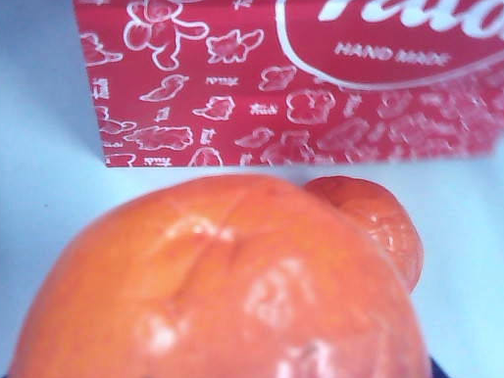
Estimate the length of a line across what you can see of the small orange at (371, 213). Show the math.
True size: about 6.3 cm
Edge pixels: (333, 176), (423, 264)
Size in pixels = sqrt((423 - 333)^2 + (264 - 176)^2) = 126 px
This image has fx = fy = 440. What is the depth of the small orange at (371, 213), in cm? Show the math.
Distance from the camera = focal length * true size / size in pixels = 440 * 6.3 / 126 = 22.0 cm
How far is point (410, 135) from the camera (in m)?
0.254
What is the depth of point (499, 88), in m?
0.218
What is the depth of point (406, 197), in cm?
28.7
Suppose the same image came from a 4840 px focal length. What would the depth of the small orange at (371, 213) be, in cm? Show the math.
Distance from the camera = focal length * true size / size in pixels = 4840 * 6.3 / 126 = 242.0 cm
